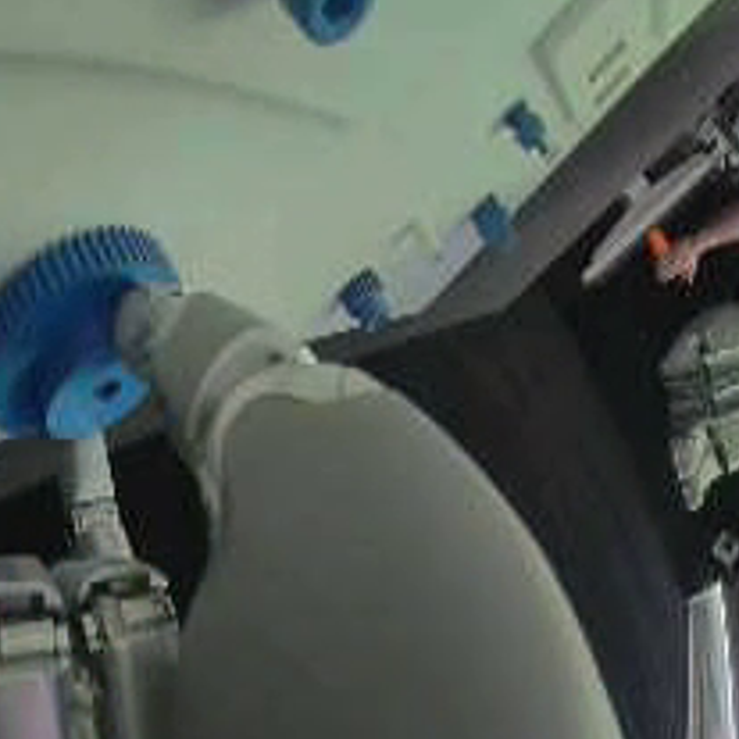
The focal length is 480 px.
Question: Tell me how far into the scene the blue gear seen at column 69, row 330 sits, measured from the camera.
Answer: 10.5 cm

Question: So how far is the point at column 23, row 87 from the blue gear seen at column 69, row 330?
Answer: 5.5 cm

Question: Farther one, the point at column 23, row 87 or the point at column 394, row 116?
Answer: the point at column 394, row 116

